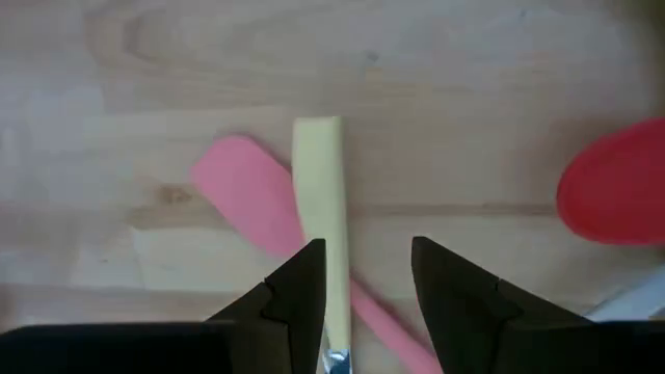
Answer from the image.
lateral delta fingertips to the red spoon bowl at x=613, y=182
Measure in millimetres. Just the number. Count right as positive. 78
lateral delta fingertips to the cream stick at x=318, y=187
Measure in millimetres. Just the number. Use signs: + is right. -17
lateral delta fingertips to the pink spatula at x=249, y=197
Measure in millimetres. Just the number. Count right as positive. -49
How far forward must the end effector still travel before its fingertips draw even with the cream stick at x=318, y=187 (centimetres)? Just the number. 3.1
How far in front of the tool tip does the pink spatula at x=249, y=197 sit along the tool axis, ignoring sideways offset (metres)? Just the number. 0.045
